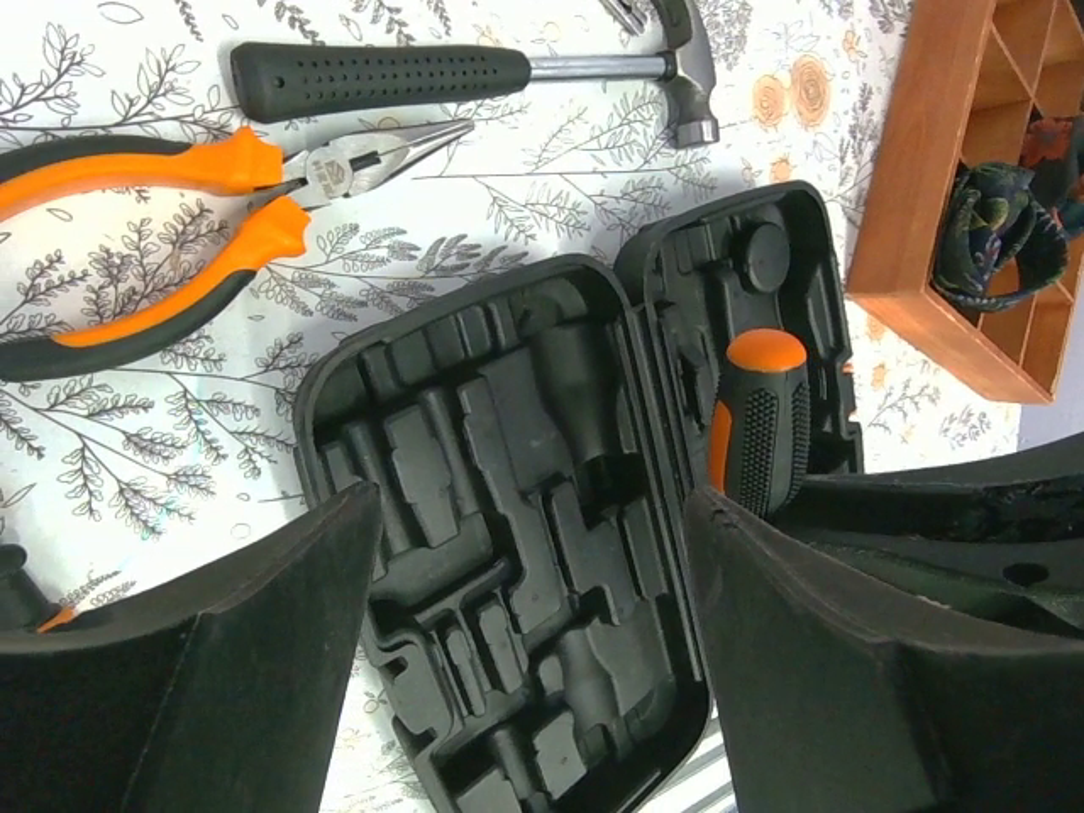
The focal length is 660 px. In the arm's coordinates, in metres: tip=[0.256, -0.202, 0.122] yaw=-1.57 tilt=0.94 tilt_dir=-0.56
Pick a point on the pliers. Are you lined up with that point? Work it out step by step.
Pliers: pixel (243, 165)
Where the gripper would land if lowered straight down: (375, 444)
Error right in the image: about -0.036 m
Error up in the image: about 0.086 m
Image right, in the arm's axes = (cos(yaw), sin(yaw)) = (cos(-1.57), sin(-1.57)) = (0.001, -1.000)
Image up, in the arm's axes = (-sin(yaw), cos(yaw)) = (1.000, 0.001)
Move = error right * image right + error up * image up = -0.036 * (0.001, -1.000) + 0.086 * (1.000, 0.001) = (0.086, 0.036) m
New position = tip + move = (0.256, -0.202) + (0.086, 0.036) = (0.342, -0.166) m
Distance to move = sqrt(0.086^2 + 0.036^2) = 0.093 m
Lined up (within 0.02 m)? 0.093 >= 0.02, so no
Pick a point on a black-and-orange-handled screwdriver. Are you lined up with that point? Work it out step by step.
Black-and-orange-handled screwdriver: pixel (757, 456)
Where the gripper would land if lowered straight down: (375, 444)
Error right in the image: about 0.083 m
Error up in the image: about 0.000 m
Image right, in the arm's axes = (cos(yaw), sin(yaw)) = (cos(-1.57), sin(-1.57)) = (0.001, -1.000)
Image up, in the arm's axes = (-sin(yaw), cos(yaw)) = (1.000, 0.001)
Move = error right * image right + error up * image up = 0.083 * (0.001, -1.000) + 0.000 * (1.000, 0.001) = (0.000, -0.083) m
New position = tip + move = (0.256, -0.202) + (0.000, -0.083) = (0.256, -0.285) m
Distance to move = sqrt(0.000^2 + (-0.083)^2) = 0.083 m
Lined up (within 0.02 m)? 0.083 >= 0.02, so no
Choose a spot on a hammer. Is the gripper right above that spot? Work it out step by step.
Hammer: pixel (283, 83)
Where the gripper would land if lowered straight down: (375, 444)
Error right in the image: about -0.023 m
Error up in the image: about 0.112 m
Image right, in the arm's axes = (cos(yaw), sin(yaw)) = (cos(-1.57), sin(-1.57)) = (0.001, -1.000)
Image up, in the arm's axes = (-sin(yaw), cos(yaw)) = (1.000, 0.001)
Move = error right * image right + error up * image up = -0.023 * (0.001, -1.000) + 0.112 * (1.000, 0.001) = (0.112, 0.023) m
New position = tip + move = (0.256, -0.202) + (0.112, 0.023) = (0.368, -0.179) m
Distance to move = sqrt(0.112^2 + 0.023^2) = 0.114 m
Lined up (within 0.02 m)? 0.114 >= 0.02, so no
